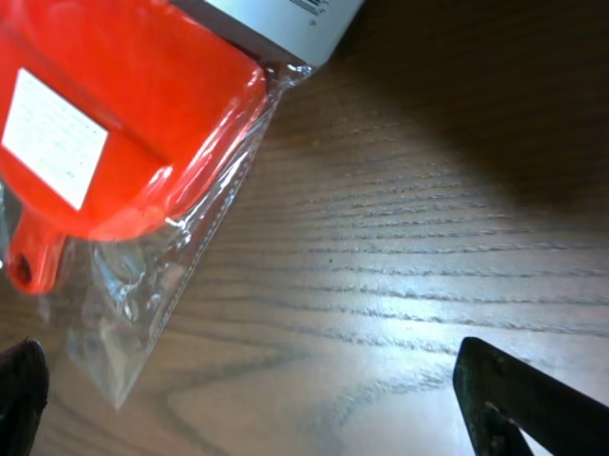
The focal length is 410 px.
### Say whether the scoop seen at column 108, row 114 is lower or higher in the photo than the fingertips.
higher

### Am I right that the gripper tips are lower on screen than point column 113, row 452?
no

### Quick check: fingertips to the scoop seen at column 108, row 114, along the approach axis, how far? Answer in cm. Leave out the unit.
10.6

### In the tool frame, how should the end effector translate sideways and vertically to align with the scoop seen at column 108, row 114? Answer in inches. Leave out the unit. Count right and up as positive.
-2.3, 1.7

